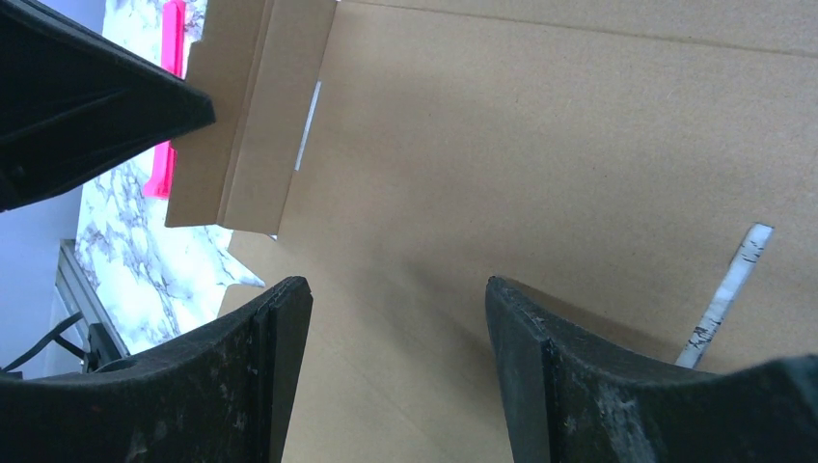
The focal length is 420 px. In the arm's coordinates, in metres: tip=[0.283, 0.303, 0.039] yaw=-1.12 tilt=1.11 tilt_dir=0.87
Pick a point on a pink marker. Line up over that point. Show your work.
Pink marker: pixel (157, 187)
Where the gripper would land: (439, 284)
Offset right in the image ~ -0.278 m
Offset up in the image ~ 0.075 m
Image right, in the arm's axes = (cos(yaw), sin(yaw)) = (cos(-1.12), sin(-1.12)) = (0.436, -0.900)
Image up, in the arm's axes = (-sin(yaw), cos(yaw)) = (0.900, 0.436)
Move = offset right * image right + offset up * image up = -0.278 * (0.436, -0.900) + 0.075 * (0.900, 0.436) = (-0.054, 0.283) m
New position = tip + move = (0.283, 0.303) + (-0.054, 0.283) = (0.229, 0.586) m
Length of the move = sqrt((-0.054)**2 + 0.283**2) = 0.288 m
Lined up before moving (within 0.02 m)? 0.288 >= 0.02, so no
